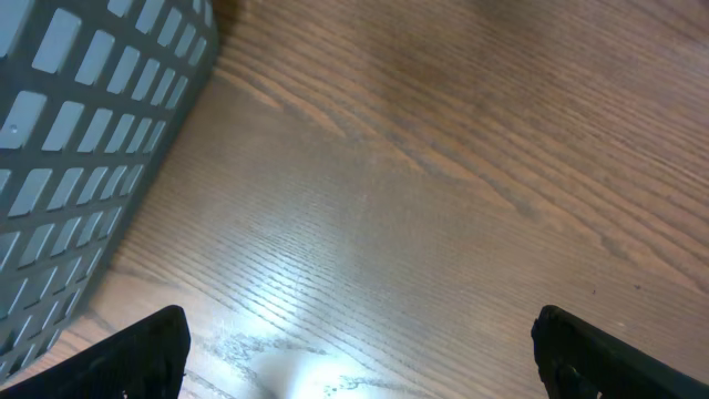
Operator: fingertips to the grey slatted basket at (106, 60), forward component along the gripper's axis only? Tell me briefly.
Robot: 118 millimeters.
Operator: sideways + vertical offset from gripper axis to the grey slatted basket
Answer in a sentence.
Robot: 123 millimeters left and 57 millimeters up should do it.
